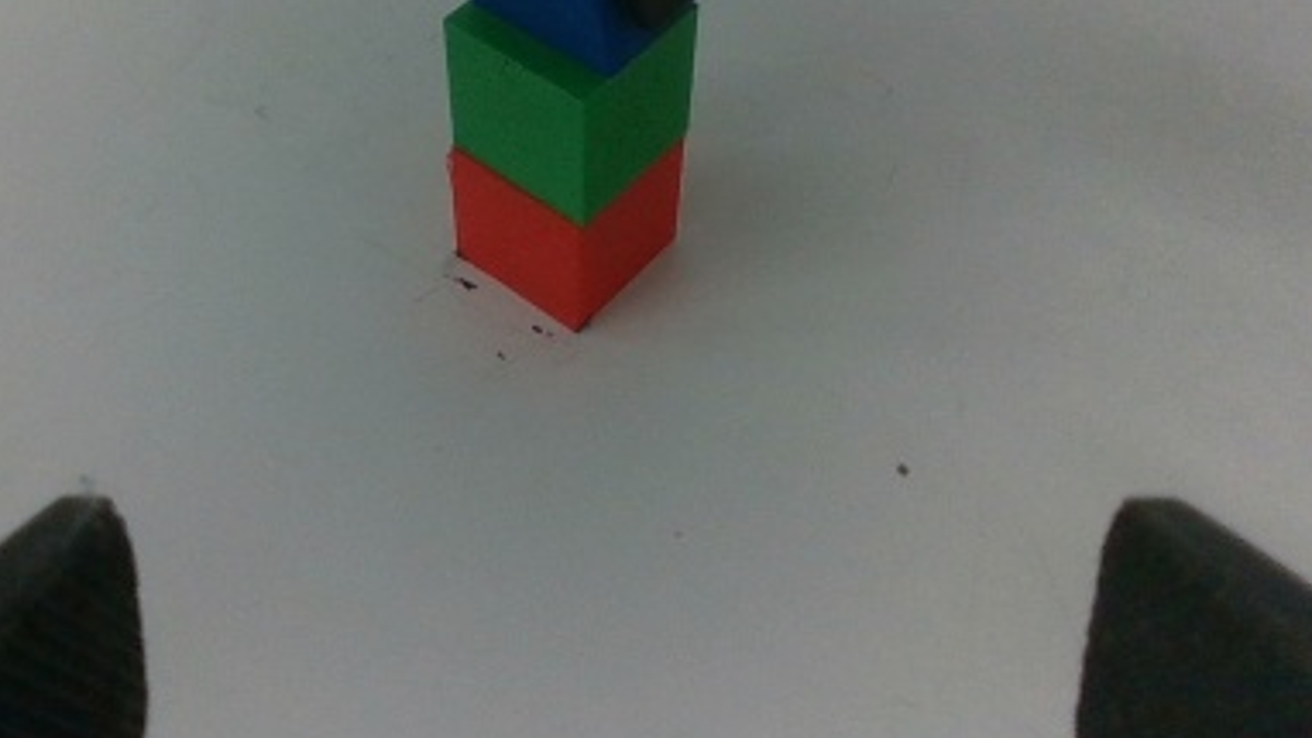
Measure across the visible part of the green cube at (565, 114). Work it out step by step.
Real size ~ 6.6 cm
Edge pixels: (455, 111), (689, 118)
Apparent size = sqrt((689 - 455)**2 + (118 - 111)**2) = 234 px
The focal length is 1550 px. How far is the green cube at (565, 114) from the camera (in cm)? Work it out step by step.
Distance = focal length * real size / apparent size = 1550 * 6.6 / 234 = 43.7 cm
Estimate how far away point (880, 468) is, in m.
0.440
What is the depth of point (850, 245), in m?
0.495
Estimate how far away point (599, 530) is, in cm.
42.6
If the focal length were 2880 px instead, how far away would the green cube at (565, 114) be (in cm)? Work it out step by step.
Distance = focal length * real size / apparent size = 2880 * 6.6 / 234 = 81.2 cm
